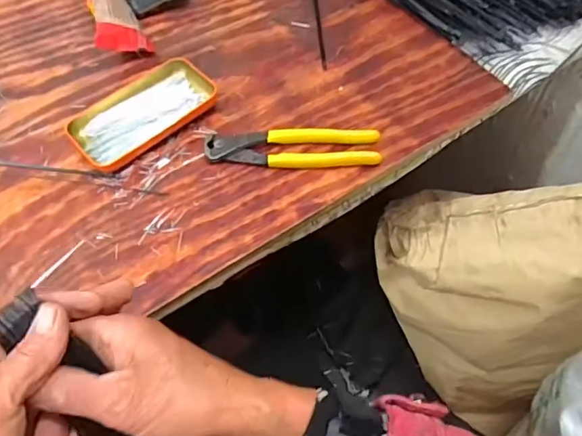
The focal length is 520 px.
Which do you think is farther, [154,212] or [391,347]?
[391,347]

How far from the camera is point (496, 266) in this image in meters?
0.663

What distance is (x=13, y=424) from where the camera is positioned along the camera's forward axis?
0.263 meters

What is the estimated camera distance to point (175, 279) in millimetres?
441

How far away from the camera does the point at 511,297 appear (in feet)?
2.183

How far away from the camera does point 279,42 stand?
0.603m

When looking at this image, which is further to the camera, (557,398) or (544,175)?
(544,175)

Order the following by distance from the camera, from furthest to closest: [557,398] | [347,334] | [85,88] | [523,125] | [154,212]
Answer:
[347,334] → [523,125] → [557,398] → [85,88] → [154,212]

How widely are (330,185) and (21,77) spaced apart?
377 mm

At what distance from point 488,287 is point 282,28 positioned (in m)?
0.417

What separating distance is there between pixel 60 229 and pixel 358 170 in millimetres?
281

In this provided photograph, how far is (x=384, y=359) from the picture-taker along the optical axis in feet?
3.957

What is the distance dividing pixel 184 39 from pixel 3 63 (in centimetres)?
21.1

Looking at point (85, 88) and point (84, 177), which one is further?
point (85, 88)

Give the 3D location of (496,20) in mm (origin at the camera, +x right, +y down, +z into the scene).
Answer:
(237, -227, 599)

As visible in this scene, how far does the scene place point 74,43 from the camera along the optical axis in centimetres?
62.2

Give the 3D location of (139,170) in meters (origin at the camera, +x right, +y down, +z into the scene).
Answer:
(-0.147, -0.046, 0.505)

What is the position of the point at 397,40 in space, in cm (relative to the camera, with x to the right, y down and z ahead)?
(12.4, -20.7, 60.6)

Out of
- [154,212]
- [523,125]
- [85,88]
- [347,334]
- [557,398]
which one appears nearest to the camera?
[154,212]

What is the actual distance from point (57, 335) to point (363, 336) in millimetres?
989

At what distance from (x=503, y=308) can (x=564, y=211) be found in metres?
0.152

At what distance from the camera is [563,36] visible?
2.013 ft

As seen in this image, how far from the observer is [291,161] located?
500 millimetres
